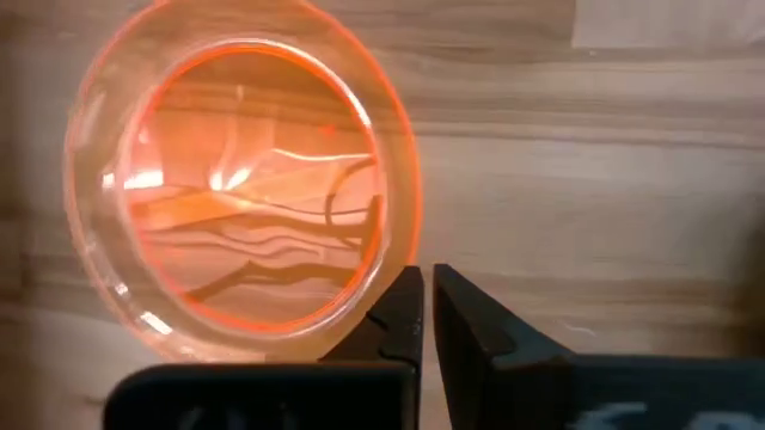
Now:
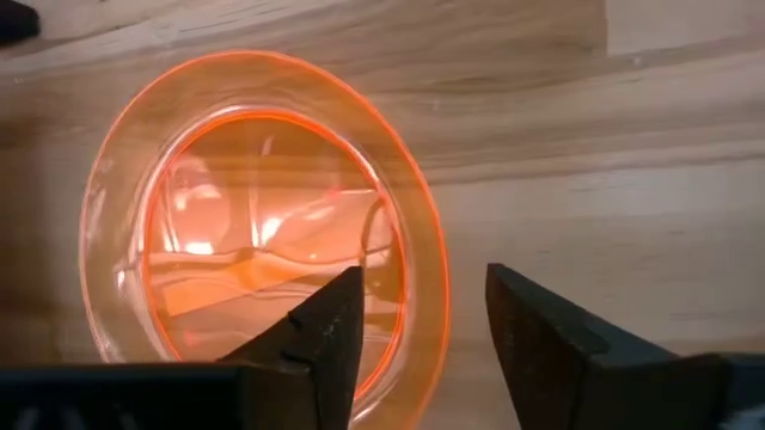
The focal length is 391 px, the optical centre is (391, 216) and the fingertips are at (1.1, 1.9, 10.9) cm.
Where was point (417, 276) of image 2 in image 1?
[394, 212]
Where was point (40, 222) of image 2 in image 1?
[19, 128]
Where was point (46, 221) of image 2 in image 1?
[25, 128]
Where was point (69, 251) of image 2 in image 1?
[44, 157]
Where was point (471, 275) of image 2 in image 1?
[439, 214]
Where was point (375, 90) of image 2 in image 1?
[378, 44]
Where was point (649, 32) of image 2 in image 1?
[606, 32]
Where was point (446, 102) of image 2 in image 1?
[437, 64]
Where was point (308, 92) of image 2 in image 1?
[314, 36]
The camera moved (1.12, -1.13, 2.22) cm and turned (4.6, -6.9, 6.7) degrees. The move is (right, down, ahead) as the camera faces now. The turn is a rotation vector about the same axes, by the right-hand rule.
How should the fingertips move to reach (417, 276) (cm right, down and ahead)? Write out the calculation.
Match in image 1: (394, 212)
Lens distortion: small
Without the rotation = (394, 212) rotated by (-4.6, 6.9, -6.7) degrees = (443, 240)
Parallax in y = 240 - 276 = -36 px
Pixels from centre = 240 - 216 = 24 px
Depth = (focal length * move down - pixels from centre * move ahead) / parallax = (391 * (-1.13) - 24 * 2.22) / (-36) = (-441.83 - 53.28) / (-36) = -495.11 / (-36) = 13.8 cm
Right of the camera = (x - centre x) * depth / focal length = (417 - 391) * 13.8 / 391 = 0.9 cm
Down from the camera = (y - centre y) * depth / focal length = (276 - 216) * 13.8 / 391 = 2.1 cm
Offset = (right, down, depth) - fingertips = (0.9, 2.1, 13.8) - (1.1, 1.9, 10.9) = (-0.2, 0.2, 2.9) cm
Would the fingertips close on that exact spot? no
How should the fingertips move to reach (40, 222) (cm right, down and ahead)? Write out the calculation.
Match in image 1: (19, 128)
Lens distortion: small
Without the rotation = (19, 128) rotated by (-4.6, 6.9, -6.7) degrees = (98, 204)
Parallax in x = 98 - 40 = 58 px
Pixels from centre = 98 - 391 = -293 px
Depth = (focal length * move right - pixels from centre * move ahead) / parallax = (391 * 1.12 - (-293) * 2.22) / 58 = (437.92 - (-650.46)) / 58 = 1088.38 / 58 = 18.8 cm
Right of the camera: about -17.2 cm
Down from the camera: about 0.3 cm
Offset = (right, down, depth) - fingertips = (-17.2, 0.3, 18.8) - (1.1, 1.9, 10.9) = (-18.3, -1.6, 7.9) cm
Would the fingertips close on that exact spot? no
